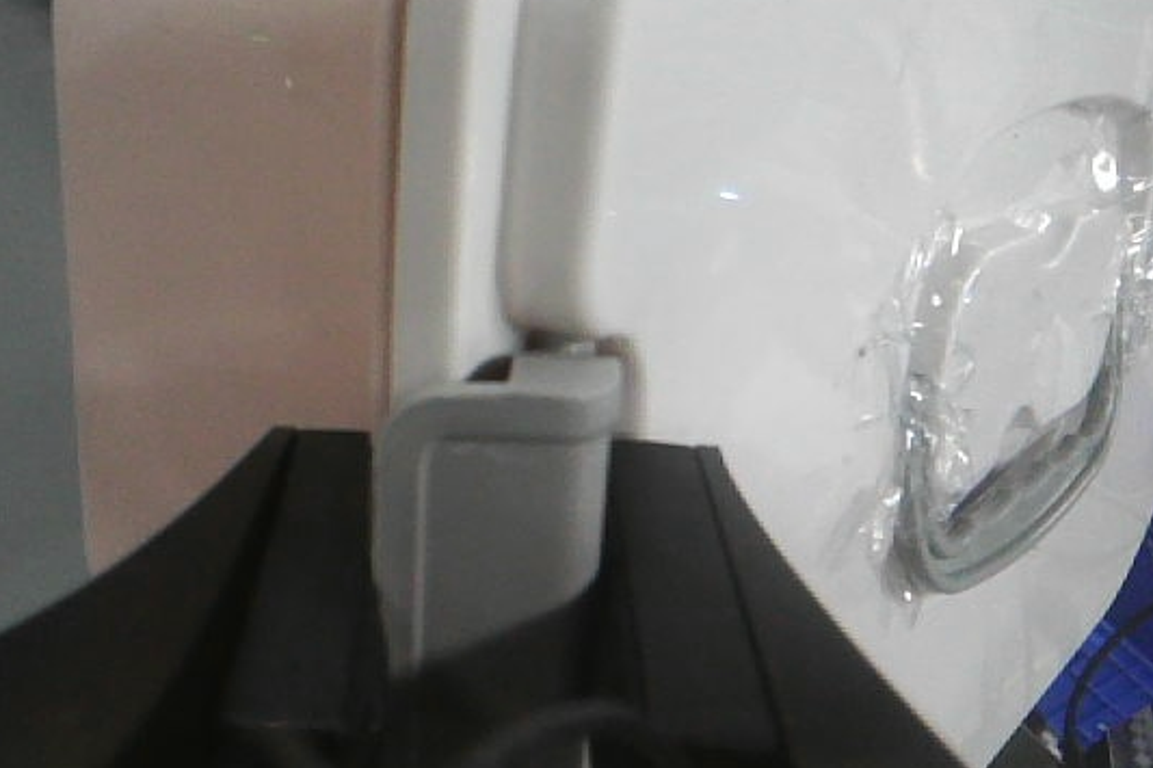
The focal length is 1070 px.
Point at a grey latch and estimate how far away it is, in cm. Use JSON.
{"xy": [487, 466], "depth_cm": 9.5}
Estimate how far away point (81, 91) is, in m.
0.14
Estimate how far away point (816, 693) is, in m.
0.07
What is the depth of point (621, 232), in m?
0.11
